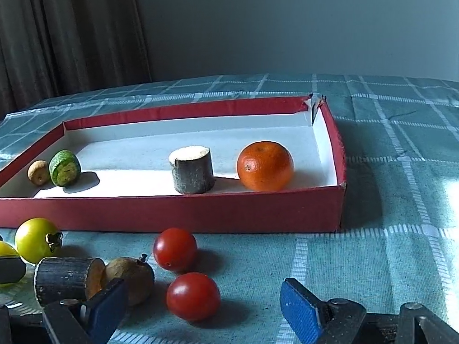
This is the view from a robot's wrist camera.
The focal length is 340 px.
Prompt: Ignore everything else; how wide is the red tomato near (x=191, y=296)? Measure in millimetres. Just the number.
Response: 26

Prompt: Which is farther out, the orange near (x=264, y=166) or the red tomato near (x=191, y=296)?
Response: orange

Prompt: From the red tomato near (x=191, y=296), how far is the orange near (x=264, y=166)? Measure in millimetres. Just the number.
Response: 122

